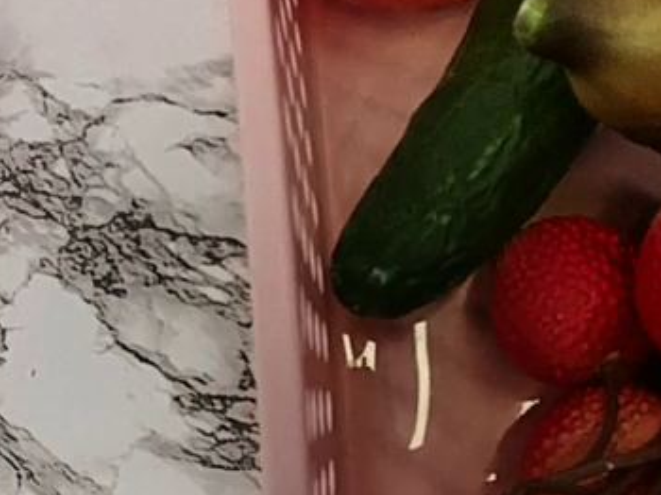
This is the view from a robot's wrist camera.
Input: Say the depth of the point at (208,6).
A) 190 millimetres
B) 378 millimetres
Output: A)
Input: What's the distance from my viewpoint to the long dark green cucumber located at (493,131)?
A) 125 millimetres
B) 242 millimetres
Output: A)
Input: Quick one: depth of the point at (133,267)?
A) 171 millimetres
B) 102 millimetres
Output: A)
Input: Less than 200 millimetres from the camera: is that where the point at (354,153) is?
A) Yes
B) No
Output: A)
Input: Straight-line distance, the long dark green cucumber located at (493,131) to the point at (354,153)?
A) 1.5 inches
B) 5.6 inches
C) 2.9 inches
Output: A)
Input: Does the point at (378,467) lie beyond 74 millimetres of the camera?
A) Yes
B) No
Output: A)
